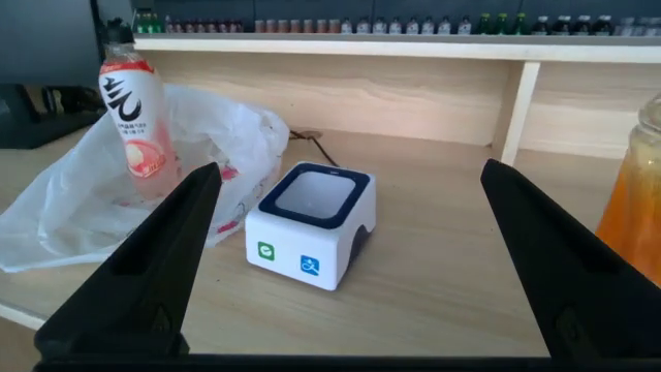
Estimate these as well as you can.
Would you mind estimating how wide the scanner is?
~0.110 m

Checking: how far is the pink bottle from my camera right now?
~0.407 m

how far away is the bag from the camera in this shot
~0.375 m

